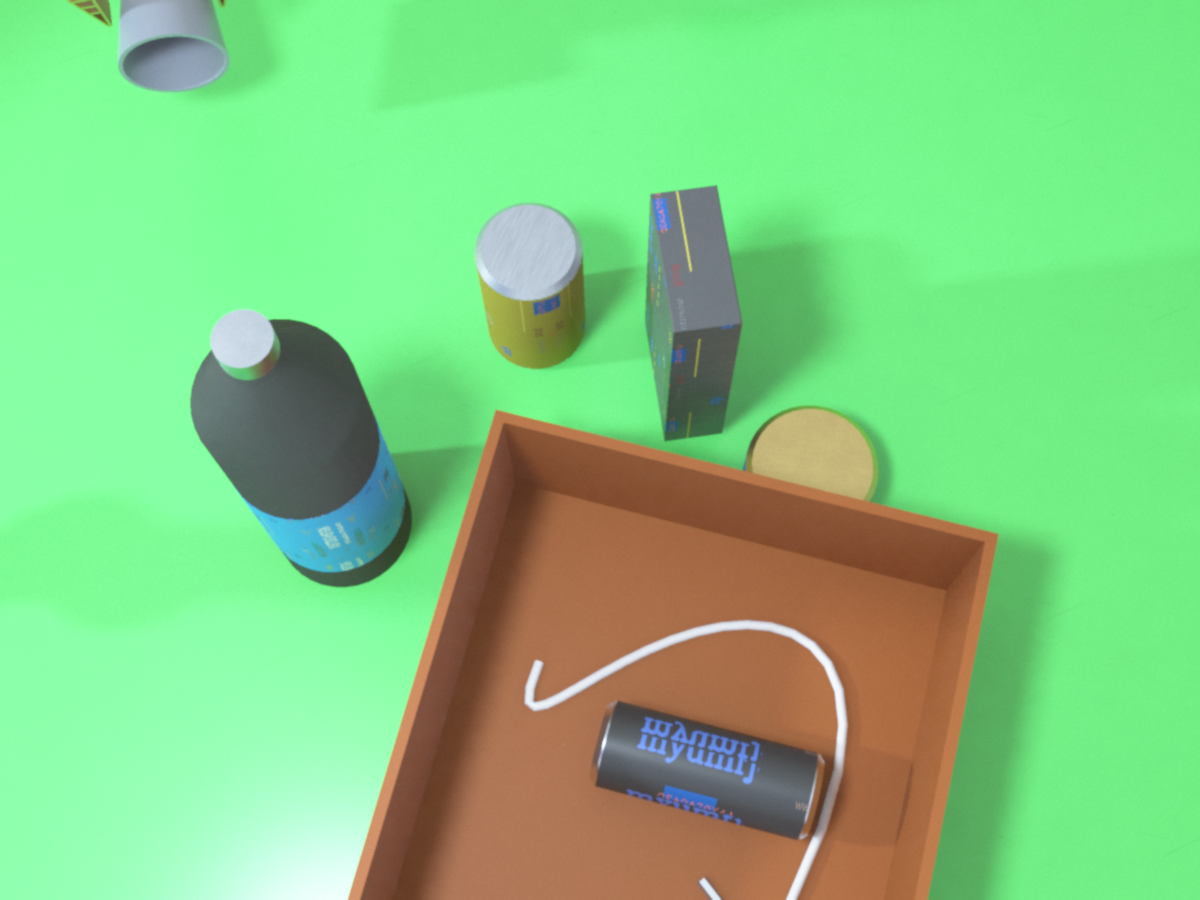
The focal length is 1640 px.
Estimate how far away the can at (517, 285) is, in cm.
101.9
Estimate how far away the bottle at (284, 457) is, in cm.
89.2
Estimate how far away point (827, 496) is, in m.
0.950
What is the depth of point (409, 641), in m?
1.047
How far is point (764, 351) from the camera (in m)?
1.109
